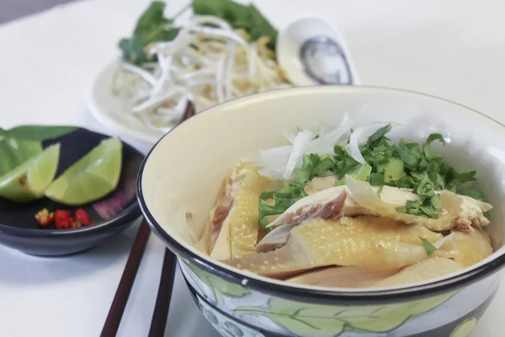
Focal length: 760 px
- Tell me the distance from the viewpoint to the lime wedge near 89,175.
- It's roughly 0.443 m from the lens.
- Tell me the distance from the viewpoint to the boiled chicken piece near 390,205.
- It's roughly 0.331 m from the lens.
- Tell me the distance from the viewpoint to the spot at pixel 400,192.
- It's roughly 0.344 m from the lens.
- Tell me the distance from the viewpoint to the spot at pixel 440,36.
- It's roughly 0.658 m from the lens.
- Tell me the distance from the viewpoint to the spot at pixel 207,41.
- It's roughly 0.647 m from the lens.
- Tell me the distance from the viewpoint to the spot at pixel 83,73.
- It's roughly 0.639 m from the lens.
